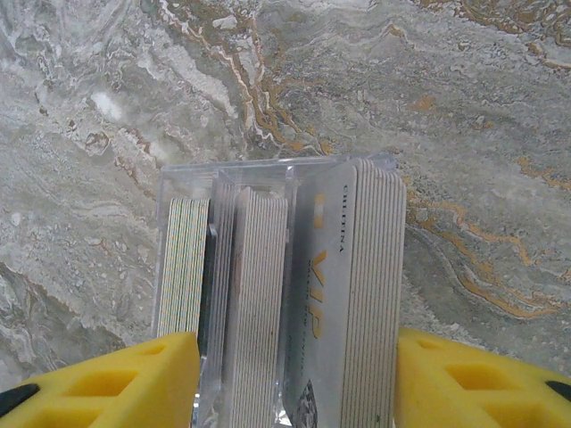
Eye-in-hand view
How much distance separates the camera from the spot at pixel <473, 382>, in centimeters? Around 7.3 centimeters.
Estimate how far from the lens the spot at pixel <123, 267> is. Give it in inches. I'd estimate 8.4 inches.
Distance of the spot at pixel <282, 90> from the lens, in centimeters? The spot at pixel <282, 90> sits about 18.2 centimeters away.
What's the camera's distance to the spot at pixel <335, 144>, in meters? Close to 0.169 meters.
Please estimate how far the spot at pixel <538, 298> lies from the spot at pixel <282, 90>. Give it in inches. About 5.8 inches.
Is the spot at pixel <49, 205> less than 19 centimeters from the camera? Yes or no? No
